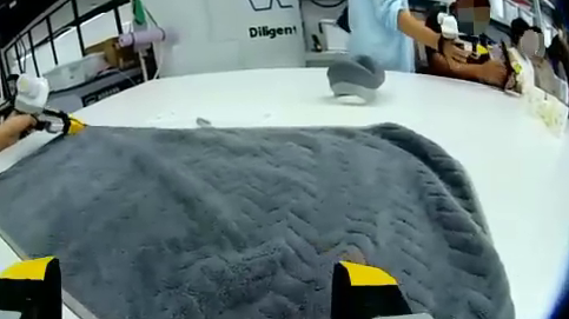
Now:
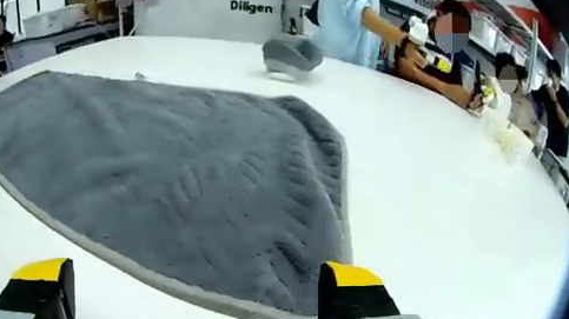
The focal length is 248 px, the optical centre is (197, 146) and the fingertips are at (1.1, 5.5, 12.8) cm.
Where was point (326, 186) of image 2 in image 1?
[478, 225]
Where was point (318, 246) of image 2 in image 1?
[500, 296]
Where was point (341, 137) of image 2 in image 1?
[458, 162]
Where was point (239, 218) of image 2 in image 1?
[427, 294]
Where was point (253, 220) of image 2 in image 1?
[437, 289]
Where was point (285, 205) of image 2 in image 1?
[456, 260]
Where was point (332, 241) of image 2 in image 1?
[502, 283]
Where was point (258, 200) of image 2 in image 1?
[430, 263]
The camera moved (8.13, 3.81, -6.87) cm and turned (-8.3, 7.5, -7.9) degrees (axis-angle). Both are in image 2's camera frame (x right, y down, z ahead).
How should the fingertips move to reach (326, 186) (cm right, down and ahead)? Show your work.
Same point in image 1: (478, 225)
Lens distortion: too large to triangulate
Estimated depth ≈ 21.3 cm
Right of the camera ≈ 12.4 cm
Down from the camera ≈ 3.9 cm
Offset = (right, down, depth) − fingertips = (12.4, 3.9, 21.3) − (1.1, 5.5, 12.8) = (11.3, -1.6, 8.5) cm
Between the fingers? no
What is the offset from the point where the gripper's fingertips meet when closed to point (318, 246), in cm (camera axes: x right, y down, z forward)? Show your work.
Same point in image 1: (500, 296)
Lens distortion: too large to triangulate
Estimated depth ≈ 15.1 cm
Right of the camera ≈ 8.6 cm
Down from the camera ≈ 7.1 cm
Offset = (right, down, depth) − fingertips = (8.6, 7.1, 15.1) − (1.1, 5.5, 12.8) = (7.5, 1.6, 2.3) cm
Between the fingers? no
